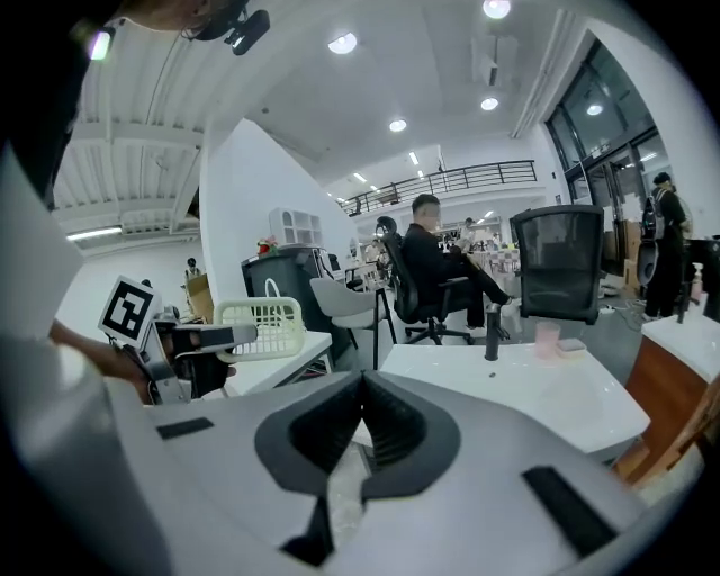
### how much behind the spot at pixel [403, 264] is the spot at pixel [455, 206]
Use a full sentence.
Seen from the camera, the spot at pixel [455, 206] lies further off than the spot at pixel [403, 264] by about 379.4 centimeters.

### Hey, which is nearer the camera, the spot at pixel [387, 225] or the spot at pixel [223, 357]? Use a full sentence.
Of the spot at pixel [387, 225] and the spot at pixel [223, 357], the camera is closer to the spot at pixel [223, 357].

### Estimate the distance between the camera and the spot at pixel [487, 280]. Use a full sentence.
The distance between the camera and the spot at pixel [487, 280] comes out to 118.1 centimeters.

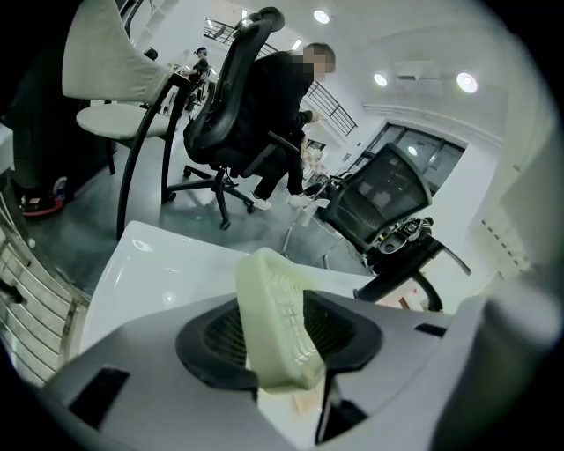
### how much behind the spot at pixel [227, 255] is the spot at pixel [304, 104]
Use a full sentence.
Seen from the camera, the spot at pixel [304, 104] lies further off than the spot at pixel [227, 255] by about 384.9 centimeters.

### Hey, which is nearer the camera, the spot at pixel [182, 292] or the spot at pixel [181, 203]? Use a full sentence.
Of the spot at pixel [182, 292] and the spot at pixel [181, 203], the camera is closer to the spot at pixel [182, 292].

### Estimate the distance between the camera and the spot at pixel [170, 265]. Use a full sentence.
The distance between the camera and the spot at pixel [170, 265] comes out to 8.6 centimeters.

